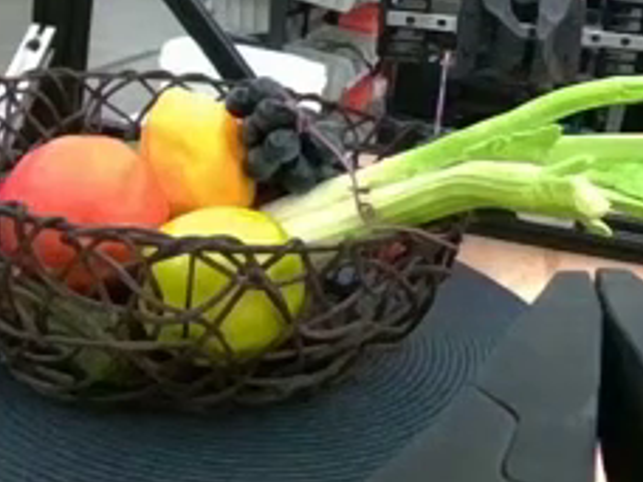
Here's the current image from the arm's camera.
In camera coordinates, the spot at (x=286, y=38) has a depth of 2804 millimeters.
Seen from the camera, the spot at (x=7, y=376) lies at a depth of 480 millimeters.
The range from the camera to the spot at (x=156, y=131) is 483 millimeters.
